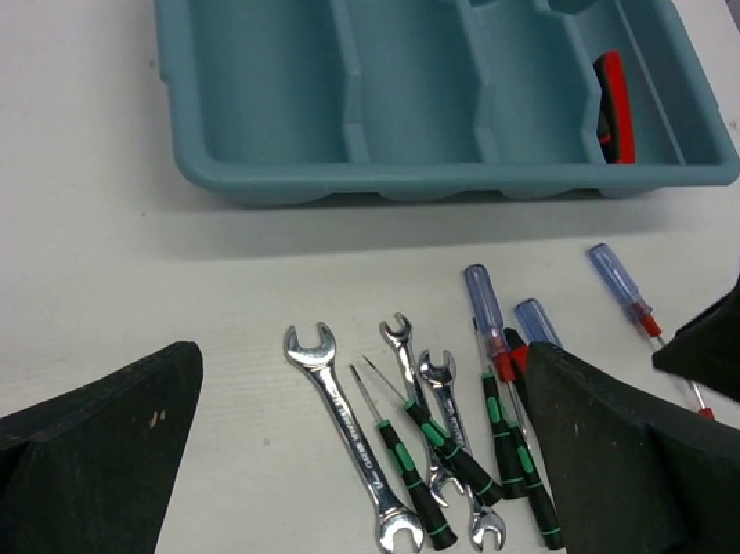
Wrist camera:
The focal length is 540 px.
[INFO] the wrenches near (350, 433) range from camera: 38 centimeters
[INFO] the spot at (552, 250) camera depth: 51 centimeters
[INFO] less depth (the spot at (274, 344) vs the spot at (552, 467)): The spot at (552, 467)
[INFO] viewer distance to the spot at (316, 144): 45 centimeters
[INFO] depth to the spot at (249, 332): 39 centimeters
